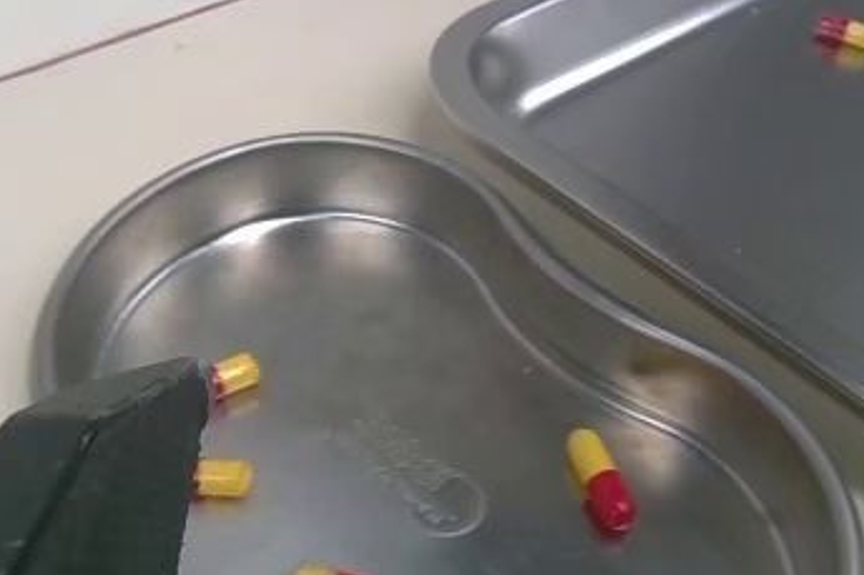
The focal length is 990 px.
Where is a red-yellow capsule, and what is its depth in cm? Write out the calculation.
Location: (606, 500)
Endpoints: (573, 432), (623, 533)
Apparent size = √((623 - 573)² + (533 - 432)²) = 113 px
Actual size ≈ 2.3 cm
Distance = focal length × actual size / apparent size = 990 × 2.3 / 113 = 20.2 cm
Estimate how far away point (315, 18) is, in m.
0.33
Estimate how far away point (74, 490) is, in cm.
7.0
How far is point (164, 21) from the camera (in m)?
0.33
